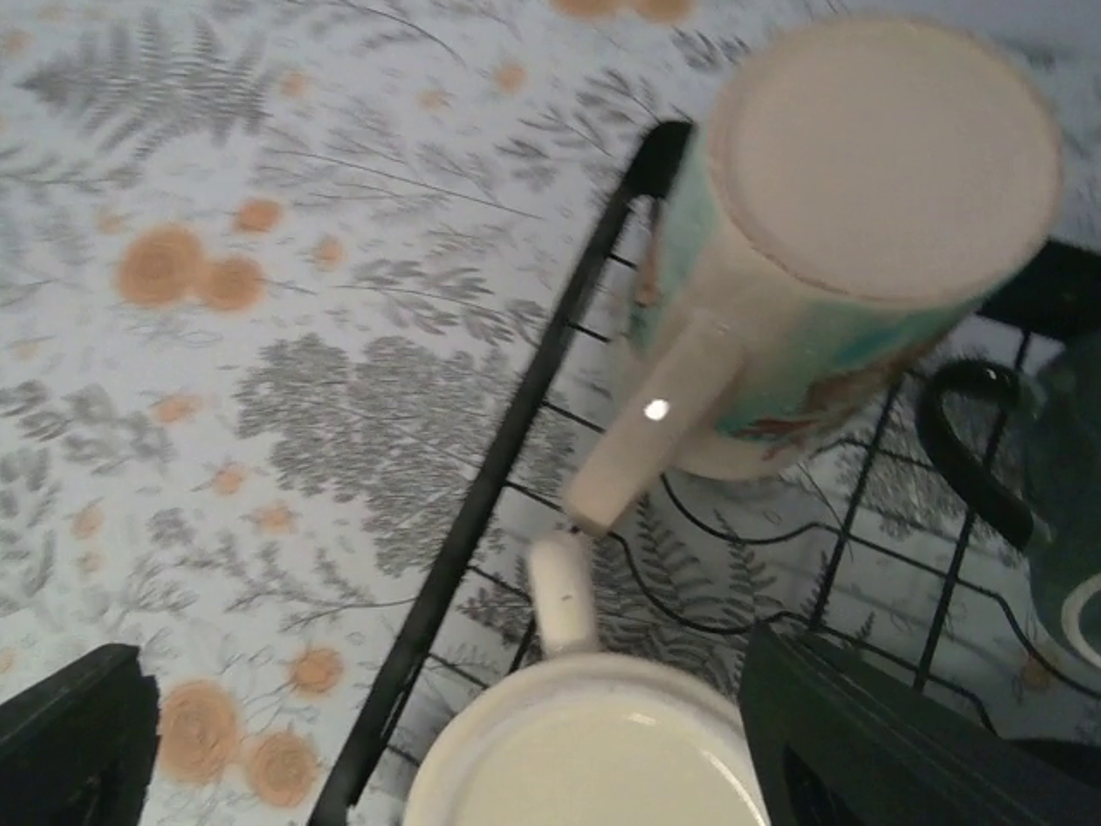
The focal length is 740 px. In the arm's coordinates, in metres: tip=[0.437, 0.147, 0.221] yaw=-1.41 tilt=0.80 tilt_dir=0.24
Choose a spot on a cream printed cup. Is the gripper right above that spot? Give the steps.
Cream printed cup: at (862, 205)
Where the gripper would land: (502, 685)
Error right in the picture ≈ 0.081 m
Error up in the picture ≈ 0.095 m
Picture right, in the arm's axes = (cos(yaw), sin(yaw)) = (cos(-1.41), sin(-1.41)) = (0.160, -0.987)
Picture up, in the arm's axes = (-sin(yaw), cos(yaw)) = (0.987, 0.160)
Move = error right · picture right + error up · picture up = 0.081 · (0.160, -0.987) + 0.095 · (0.987, 0.160) = (0.107, -0.065) m
Target = tip + move = (0.437, 0.147) + (0.107, -0.065) = (0.544, 0.082) m
Length of the move = √(0.107² + (-0.065)²) = 0.125 m
Lined up (within 0.02 m)? 0.125 ≥ 0.02, so no
